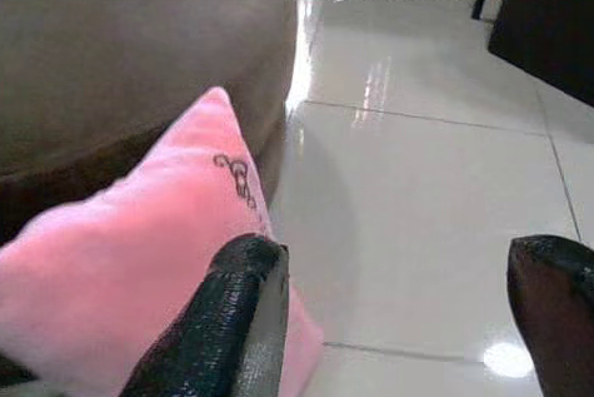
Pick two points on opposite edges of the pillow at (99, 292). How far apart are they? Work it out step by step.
Physical span ≈ 23.2 cm
Endpoints: (7, 356), (259, 185)
Span in the image = √((259 - 7)² + (356 - 185)²) = 305 px
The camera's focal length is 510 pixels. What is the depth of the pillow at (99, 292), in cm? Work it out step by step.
Distance = focal length · physical span / span in the image = 510 · 23.2 / 305 = 38.8 cm
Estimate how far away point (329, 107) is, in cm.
102.0
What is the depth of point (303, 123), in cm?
97.6
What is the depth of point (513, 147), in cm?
99.4
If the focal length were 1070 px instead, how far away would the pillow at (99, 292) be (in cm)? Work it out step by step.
Distance = focal length · physical span / span in the image = 1070 · 23.2 / 305 = 81.4 cm
